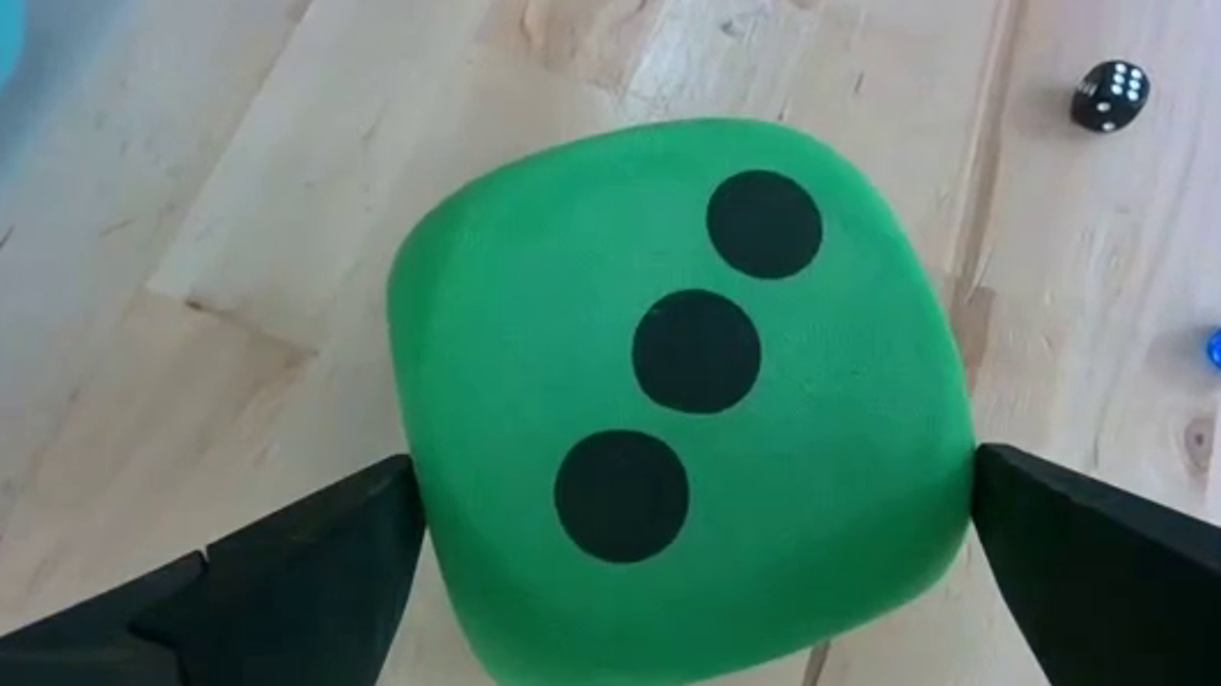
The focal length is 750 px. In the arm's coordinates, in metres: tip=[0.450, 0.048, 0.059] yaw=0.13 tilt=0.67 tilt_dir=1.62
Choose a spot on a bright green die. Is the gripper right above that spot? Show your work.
Bright green die: pixel (678, 361)
Spot straight below the gripper: (717, 492)
Gap right in the picture ≈ -0.007 m
Gap up in the picture ≈ 0.015 m
Picture right, in the arm's axes = (cos(yaw), sin(yaw)) = (cos(0.13), sin(0.13)) = (0.992, 0.130)
Picture up, in the arm's axes = (-sin(yaw), cos(yaw)) = (-0.130, 0.992)
Move = gap right * picture right + gap up * picture up = -0.007 * (0.992, 0.130) + 0.015 * (-0.130, 0.992) = (-0.009, 0.014) m
Target = tip + move = (0.450, 0.048) + (-0.009, 0.014) = (0.441, 0.062) m
Length of the move = sqrt((-0.009)^2 + 0.014^2) = 0.017 m
Lined up (within 0.02 m)? 0.017 < 0.02, so yes
